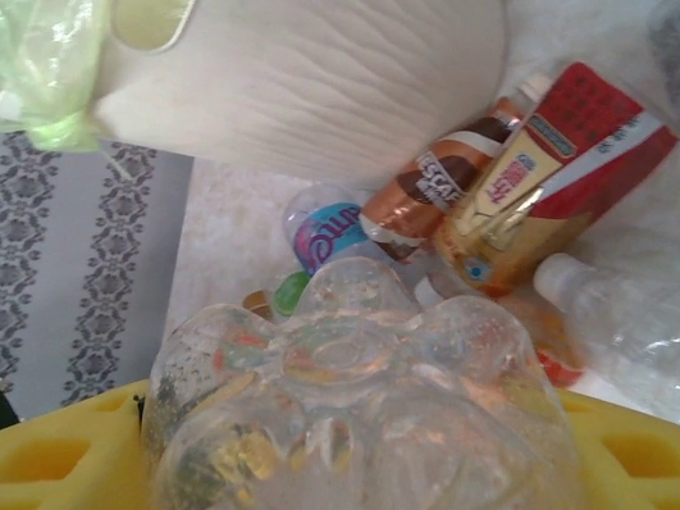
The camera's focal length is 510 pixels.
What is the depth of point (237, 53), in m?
0.250
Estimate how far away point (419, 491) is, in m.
0.063
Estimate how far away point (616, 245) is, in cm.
30.4
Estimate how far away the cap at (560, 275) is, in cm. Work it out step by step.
True size ≈ 2.9 cm
Edge pixels: (544, 298), (573, 258)
Apparent size = sqrt((573 - 544)^2 + (298 - 258)^2) = 49 px
Depth = focal length * true size / apparent size = 510 * 2.9 / 49 = 30.2 cm
